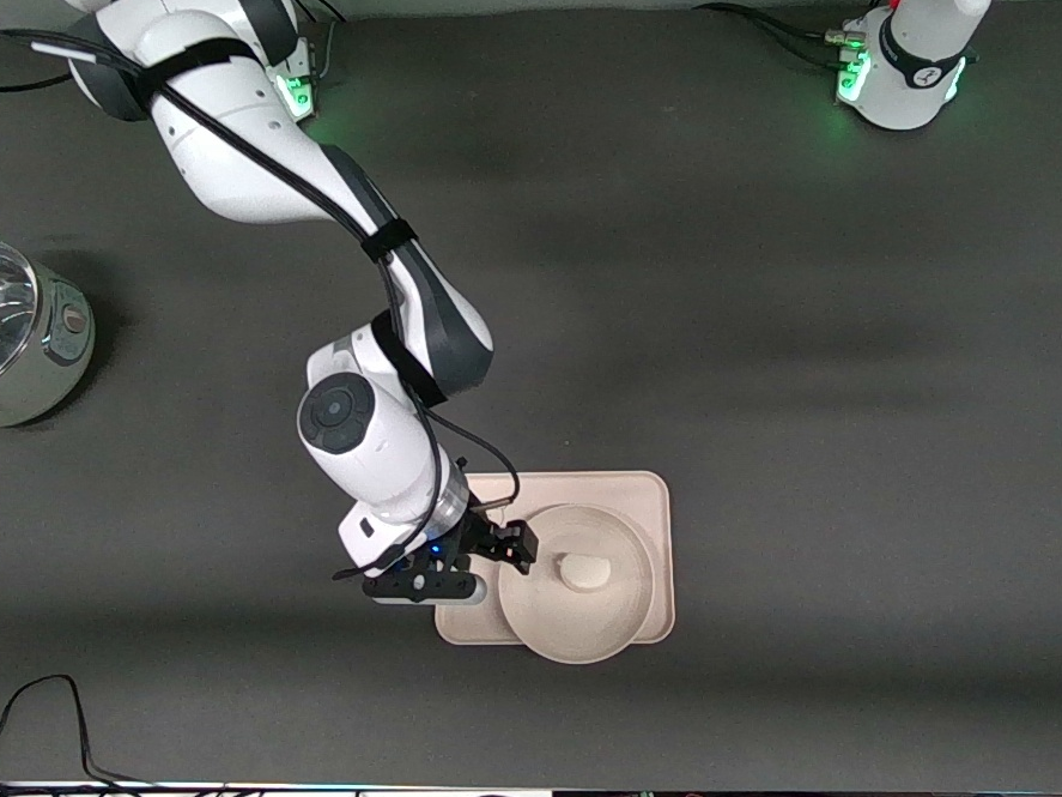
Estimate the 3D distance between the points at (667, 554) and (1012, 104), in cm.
90.2
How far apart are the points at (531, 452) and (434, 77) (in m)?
0.660
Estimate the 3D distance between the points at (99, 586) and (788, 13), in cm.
135.4
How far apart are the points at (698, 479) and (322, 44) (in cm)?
95.0
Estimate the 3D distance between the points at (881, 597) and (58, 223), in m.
1.330
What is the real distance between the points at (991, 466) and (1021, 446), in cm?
5.2
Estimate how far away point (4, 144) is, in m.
1.296
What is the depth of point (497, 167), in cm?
122.4
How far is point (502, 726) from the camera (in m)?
0.954
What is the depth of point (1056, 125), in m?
1.217
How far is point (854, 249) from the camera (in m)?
1.154
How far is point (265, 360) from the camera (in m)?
1.136
